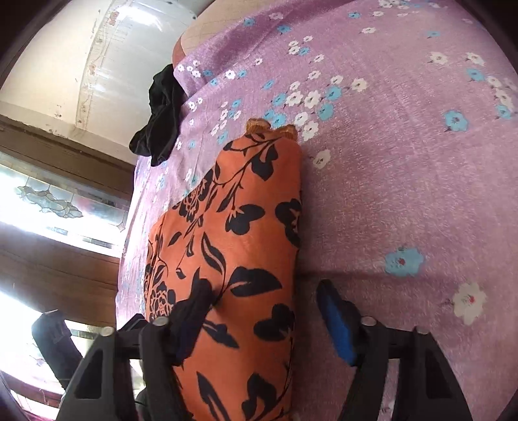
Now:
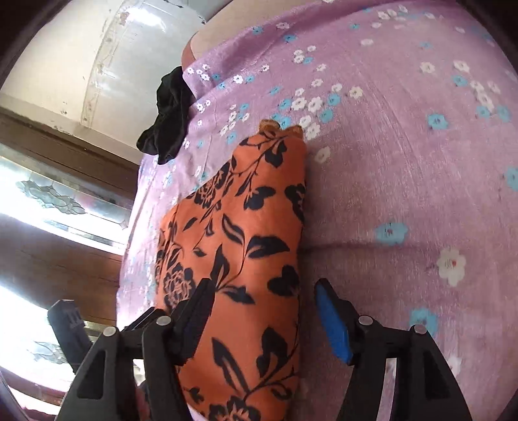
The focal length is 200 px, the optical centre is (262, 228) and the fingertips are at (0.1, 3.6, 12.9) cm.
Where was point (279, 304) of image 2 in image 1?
[267, 350]
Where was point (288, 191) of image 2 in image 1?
[280, 210]
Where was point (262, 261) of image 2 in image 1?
[248, 300]
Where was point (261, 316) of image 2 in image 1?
[246, 362]
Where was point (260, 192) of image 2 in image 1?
[245, 213]
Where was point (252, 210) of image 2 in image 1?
[236, 234]
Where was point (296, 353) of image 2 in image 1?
[287, 394]
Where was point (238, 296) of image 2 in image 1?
[220, 336]
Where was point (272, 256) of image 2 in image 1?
[260, 295]
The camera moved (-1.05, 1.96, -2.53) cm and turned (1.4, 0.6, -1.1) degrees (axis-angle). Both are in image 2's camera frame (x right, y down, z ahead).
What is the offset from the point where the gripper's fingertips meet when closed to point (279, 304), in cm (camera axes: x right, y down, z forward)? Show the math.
Same point in image 1: (267, 350)
Lens distortion: too large to triangulate
Estimated depth ~ 11.7 cm
Right of the camera ~ 1.1 cm
Down from the camera ~ 4.7 cm
Offset = (right, down, depth) - fingertips = (1.1, 4.7, 11.7) - (0.1, 3.6, 12.9) = (1.0, 1.1, -1.2) cm
Between the fingers? yes
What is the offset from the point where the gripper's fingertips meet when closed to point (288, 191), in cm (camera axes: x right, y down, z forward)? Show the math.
Same point in image 1: (280, 210)
Lens distortion: small
With the camera's turn undone = (280, 210) rotated by (-1.4, -0.6, 1.1) degrees = (278, 215)
Parallax in y = 215 - 191 = 24 px
Pixels from centre = 215 - 228 = -13 px
Depth = (focal length * move down - pixels from centre * move ahead) / parallax = (200 * 1.96 - (-13) * (-2.53)) / 24 = (392 - 32.89) / 24 = 359.11 / 24 = 15.0 cm
Right of the camera = (x - centre x) * depth / focal length = (288 - 262) * 15.0 / 200 = 1.9 cm
Down from the camera = (y - centre y) * depth / focal length = (191 - 228) * 15.0 / 200 = -2.8 cm
Offset = (right, down, depth) - fingertips = (1.9, -2.8, 15.0) - (0.1, 3.6, 12.9) = (1.8, -6.4, 2.1) cm
Between the fingers? no
